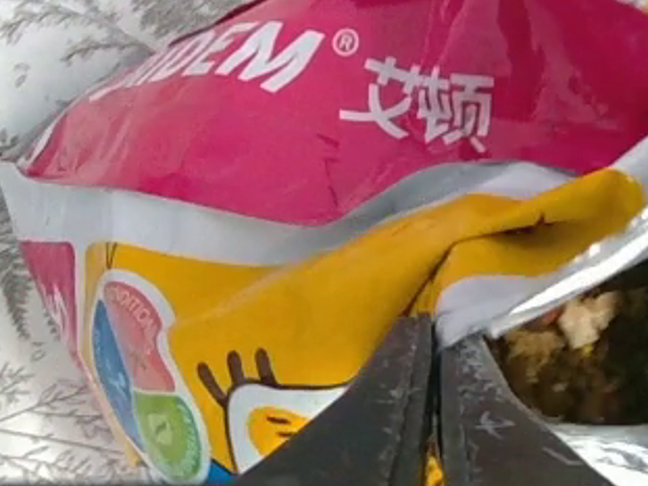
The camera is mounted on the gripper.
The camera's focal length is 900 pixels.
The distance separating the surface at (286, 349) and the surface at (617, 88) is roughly 8.2 cm.
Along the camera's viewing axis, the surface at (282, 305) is 16.4 cm out.
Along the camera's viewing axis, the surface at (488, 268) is 14.5 cm out.
